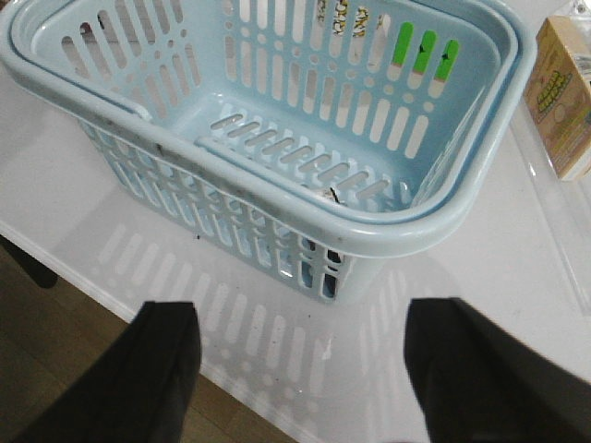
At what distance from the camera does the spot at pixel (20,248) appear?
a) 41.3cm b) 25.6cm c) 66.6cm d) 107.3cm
a) 41.3cm
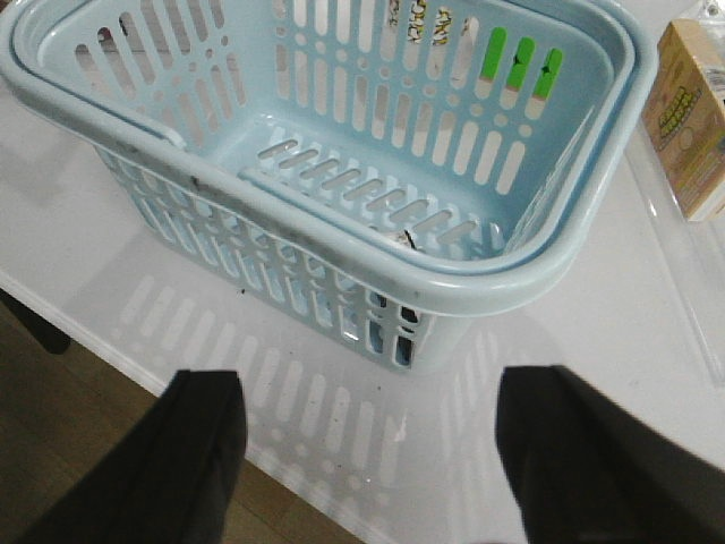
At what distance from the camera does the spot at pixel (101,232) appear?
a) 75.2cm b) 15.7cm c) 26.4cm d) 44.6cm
d) 44.6cm
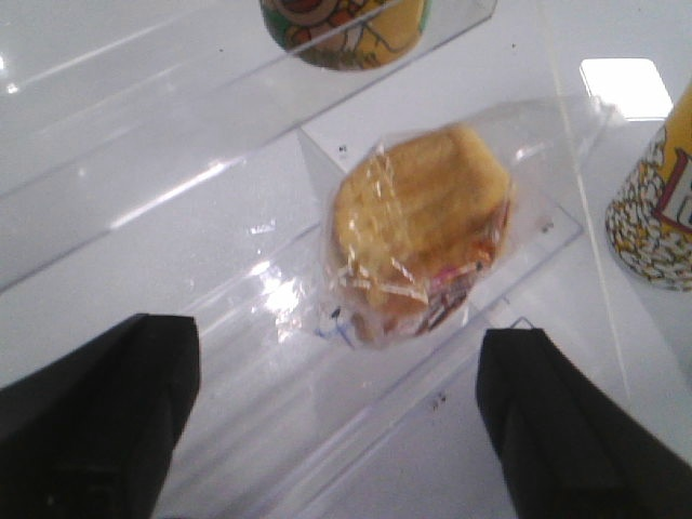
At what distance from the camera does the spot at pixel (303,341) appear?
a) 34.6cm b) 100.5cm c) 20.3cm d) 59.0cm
a) 34.6cm
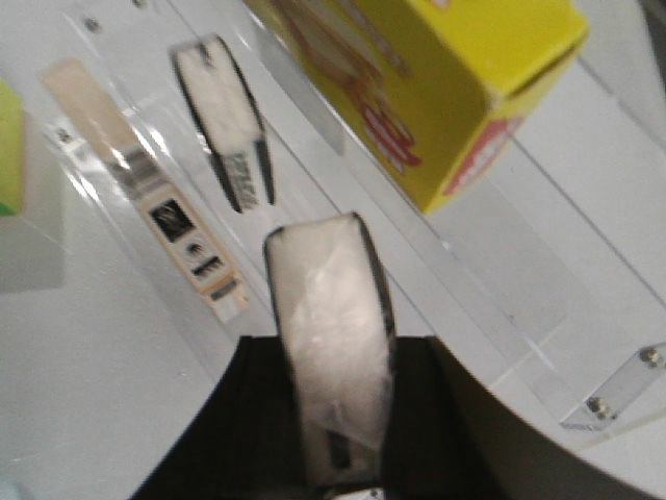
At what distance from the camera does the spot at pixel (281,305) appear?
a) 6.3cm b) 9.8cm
b) 9.8cm
